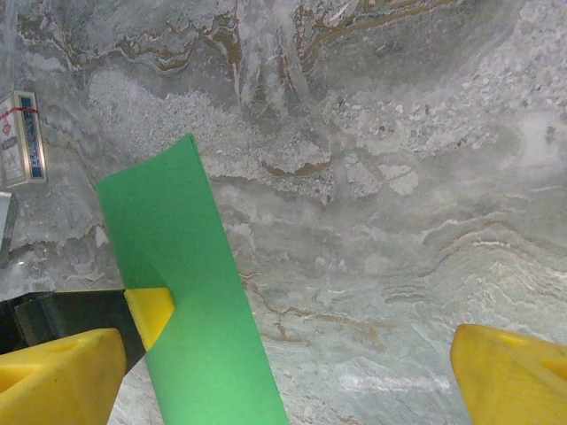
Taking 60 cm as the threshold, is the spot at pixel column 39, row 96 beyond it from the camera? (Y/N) N
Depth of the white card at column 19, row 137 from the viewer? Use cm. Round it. The depth is 33 cm.
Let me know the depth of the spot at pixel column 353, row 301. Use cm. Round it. About 16 cm from the camera.
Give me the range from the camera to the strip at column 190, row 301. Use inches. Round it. It's 9 in away.
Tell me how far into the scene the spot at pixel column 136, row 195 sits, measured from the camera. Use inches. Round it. The depth is 10 in.
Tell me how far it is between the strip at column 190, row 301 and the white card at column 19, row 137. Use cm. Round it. I'd say 25 cm.
